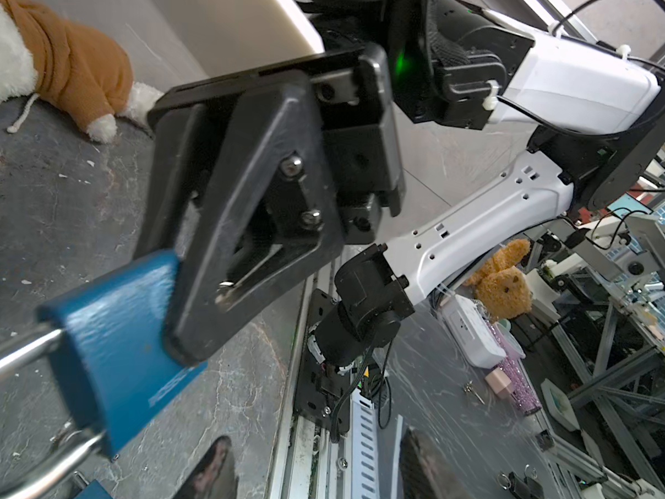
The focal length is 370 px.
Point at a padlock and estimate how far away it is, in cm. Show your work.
Location: (100, 332)
Opposite edges: (19, 336), (86, 457)
Size in pixels = sqrt((86 - 19)**2 + (457 - 336)**2) = 138 px
True size ~ 3.0 cm
Distance = focal length * true size / size in pixels = 370 * 3.0 / 138 = 8.0 cm
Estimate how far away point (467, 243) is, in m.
0.386
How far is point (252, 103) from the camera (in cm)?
11.9
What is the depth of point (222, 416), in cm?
34.5
